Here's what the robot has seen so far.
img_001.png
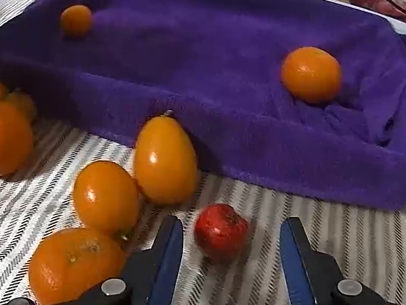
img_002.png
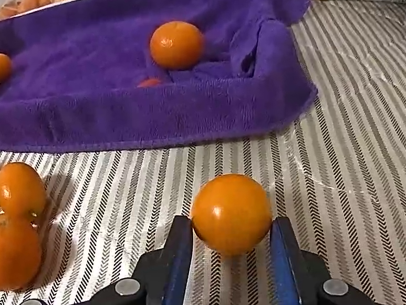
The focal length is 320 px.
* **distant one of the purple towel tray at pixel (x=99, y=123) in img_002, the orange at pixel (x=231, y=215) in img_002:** The purple towel tray.
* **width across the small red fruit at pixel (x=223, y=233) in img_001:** 1.0 inches.
